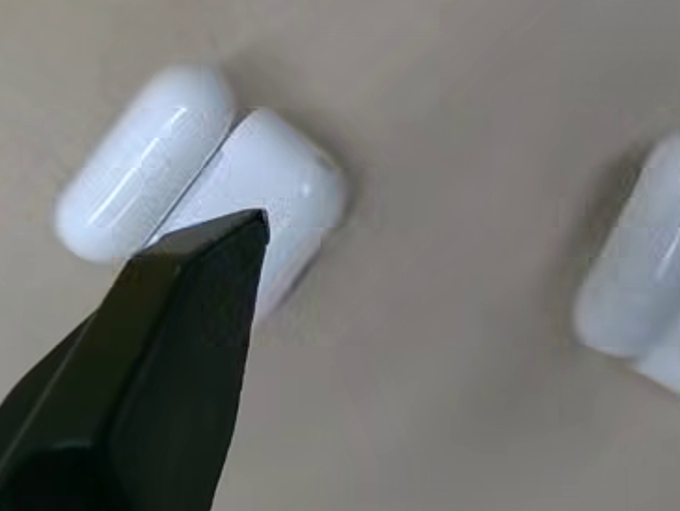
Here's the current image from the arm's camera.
Relative to the camera, pixel <237, 75> sits at a depth of 166 mm.
The distance between the lens and pixel <79, 103> is 171 mm.
Seen from the camera, pixel <468, 245> lies at a depth of 157 mm.
From the lens, pixel <364, 338> is about 159 mm away.
The camera's distance to pixel <258, 68> comes out to 165 mm.
The distance from the camera to pixel <395, 172> is 160 mm.
From the lens, pixel <401, 69> is about 161 mm away.
